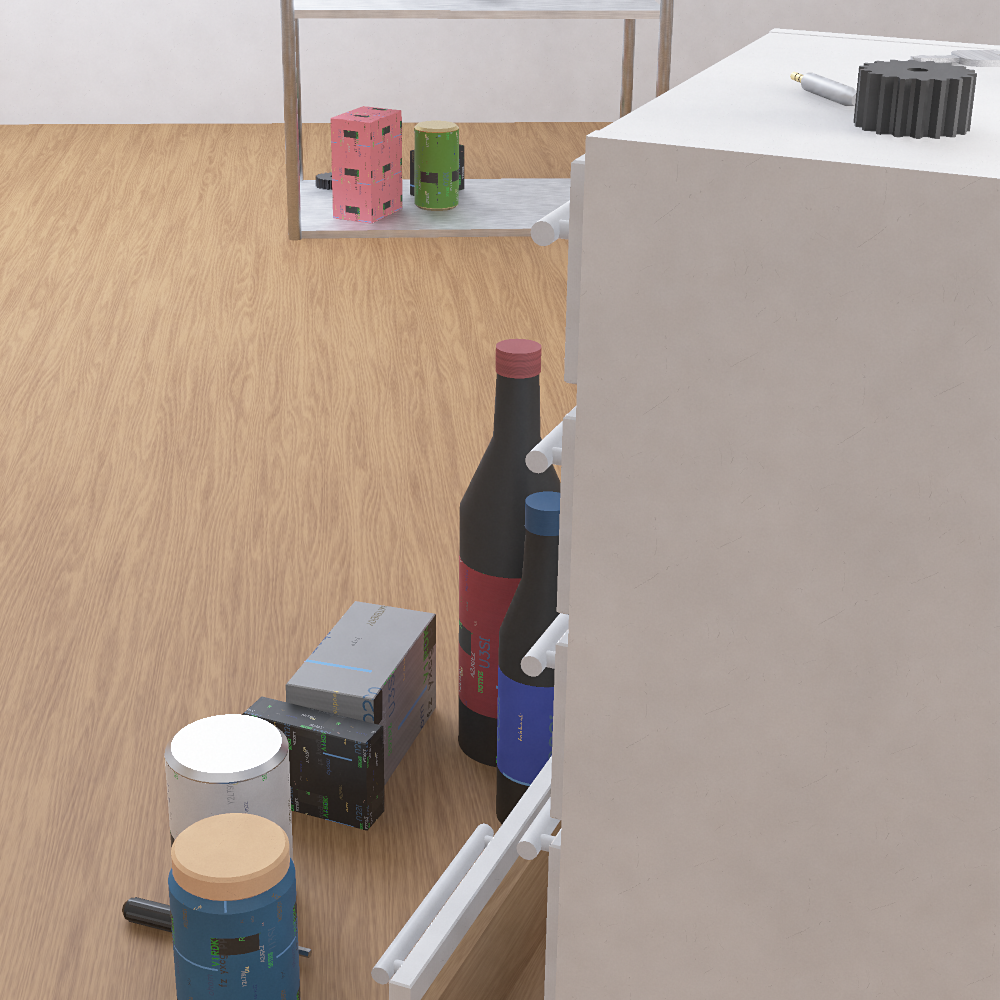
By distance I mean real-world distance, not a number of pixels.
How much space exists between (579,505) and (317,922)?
0.470 m

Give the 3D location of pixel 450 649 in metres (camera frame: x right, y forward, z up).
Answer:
(-0.039, 1.380, -0.119)

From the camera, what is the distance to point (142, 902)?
3.466 feet

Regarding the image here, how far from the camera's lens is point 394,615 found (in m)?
1.260

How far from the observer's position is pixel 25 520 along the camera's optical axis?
5.216ft

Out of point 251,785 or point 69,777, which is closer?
point 251,785

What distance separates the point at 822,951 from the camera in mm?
733

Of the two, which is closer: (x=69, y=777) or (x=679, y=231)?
(x=679, y=231)

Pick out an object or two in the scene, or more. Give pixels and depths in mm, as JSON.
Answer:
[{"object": "gear", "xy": [914, 98], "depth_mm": 642}, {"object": "box", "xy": [374, 674], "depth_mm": 1181}]

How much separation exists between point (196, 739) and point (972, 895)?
1.683ft

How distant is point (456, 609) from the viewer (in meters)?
1.443

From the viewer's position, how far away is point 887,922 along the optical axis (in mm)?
716

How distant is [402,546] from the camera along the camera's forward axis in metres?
1.552

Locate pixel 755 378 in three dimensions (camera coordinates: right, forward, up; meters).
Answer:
(0.095, 0.648, 0.045)

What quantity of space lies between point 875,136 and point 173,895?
545 mm

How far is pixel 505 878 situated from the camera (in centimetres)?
96.6

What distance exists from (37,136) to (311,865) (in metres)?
2.228

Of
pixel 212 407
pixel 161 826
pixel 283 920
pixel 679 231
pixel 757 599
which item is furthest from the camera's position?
pixel 212 407
